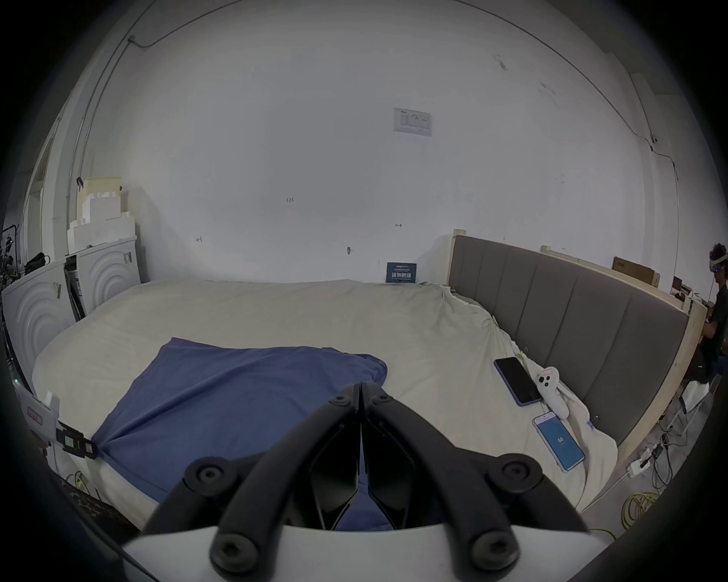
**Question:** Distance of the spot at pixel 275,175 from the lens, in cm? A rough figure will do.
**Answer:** 103 centimeters.

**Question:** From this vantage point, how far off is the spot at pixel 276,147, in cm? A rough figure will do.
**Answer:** 97 centimeters.

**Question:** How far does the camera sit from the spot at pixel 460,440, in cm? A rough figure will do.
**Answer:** 30 centimeters.

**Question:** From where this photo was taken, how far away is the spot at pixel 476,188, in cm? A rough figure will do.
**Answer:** 111 centimeters.

